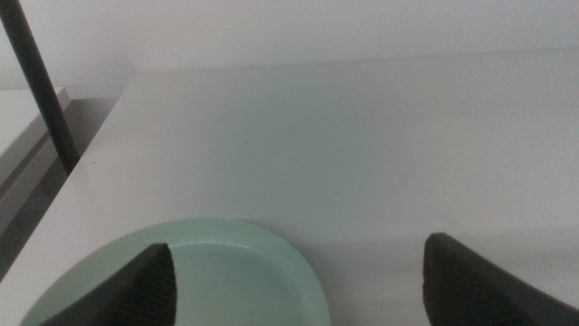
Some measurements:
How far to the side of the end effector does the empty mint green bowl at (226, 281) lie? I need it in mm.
47 millimeters to the left
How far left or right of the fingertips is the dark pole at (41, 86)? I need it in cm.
23.4 centimeters to the left
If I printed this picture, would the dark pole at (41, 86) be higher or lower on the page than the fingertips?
higher
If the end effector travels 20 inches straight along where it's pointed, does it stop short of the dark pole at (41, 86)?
no
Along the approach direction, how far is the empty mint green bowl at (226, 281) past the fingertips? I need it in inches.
5.4 inches
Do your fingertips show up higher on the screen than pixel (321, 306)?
yes
